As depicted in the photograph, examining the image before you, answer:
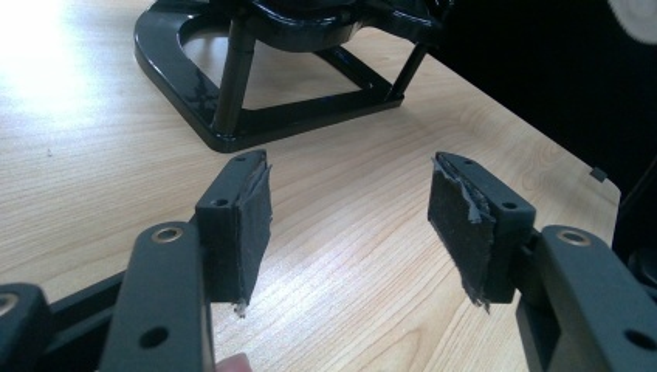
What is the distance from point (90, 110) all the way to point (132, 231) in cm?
10.7

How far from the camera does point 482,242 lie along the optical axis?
86 mm

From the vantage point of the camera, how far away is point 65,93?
23.0 cm

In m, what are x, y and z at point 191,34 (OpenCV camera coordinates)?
(-0.144, -0.158, 0.350)

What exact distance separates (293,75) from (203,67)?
99 mm

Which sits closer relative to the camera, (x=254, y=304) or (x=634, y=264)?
(x=254, y=304)

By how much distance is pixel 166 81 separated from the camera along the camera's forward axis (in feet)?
0.864

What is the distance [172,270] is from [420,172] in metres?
0.294

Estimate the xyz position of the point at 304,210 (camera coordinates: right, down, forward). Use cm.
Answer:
(-1.7, 1.7, 23.6)

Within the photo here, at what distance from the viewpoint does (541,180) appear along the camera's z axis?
16.77 inches

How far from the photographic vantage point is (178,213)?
198mm

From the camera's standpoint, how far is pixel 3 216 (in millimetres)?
160

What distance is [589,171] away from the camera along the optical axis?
0.524m

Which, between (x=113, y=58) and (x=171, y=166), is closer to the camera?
(x=171, y=166)

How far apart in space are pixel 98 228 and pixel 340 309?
0.136 m

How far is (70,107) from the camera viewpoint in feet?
0.732

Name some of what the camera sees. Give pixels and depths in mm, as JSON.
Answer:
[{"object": "rack", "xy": [233, 117], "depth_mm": 236}]

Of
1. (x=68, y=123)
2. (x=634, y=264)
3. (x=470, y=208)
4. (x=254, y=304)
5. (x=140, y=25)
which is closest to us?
(x=470, y=208)
